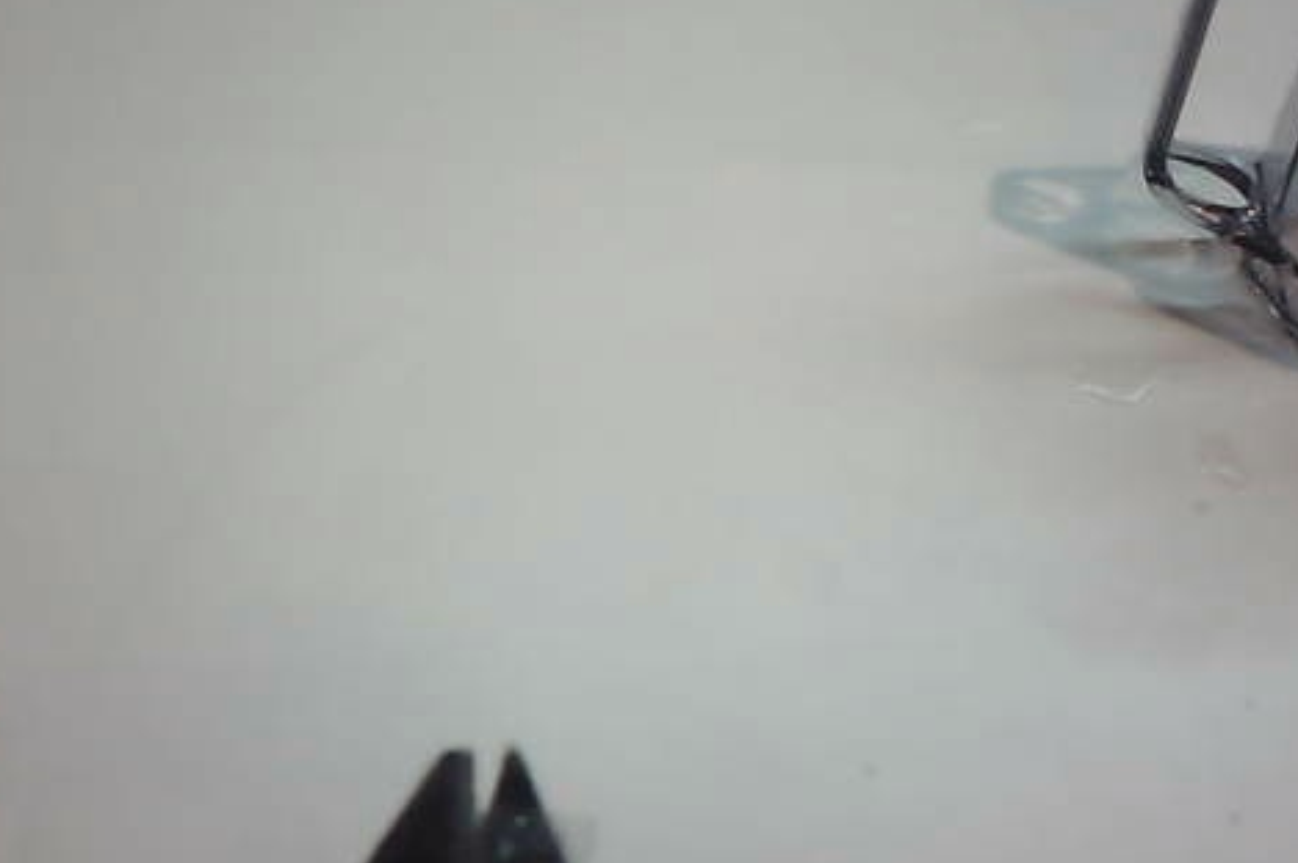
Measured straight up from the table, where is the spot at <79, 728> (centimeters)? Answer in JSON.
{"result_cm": 0.0}
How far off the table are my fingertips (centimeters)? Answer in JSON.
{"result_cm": 10.9}
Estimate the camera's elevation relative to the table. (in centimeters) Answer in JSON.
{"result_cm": 20.2}
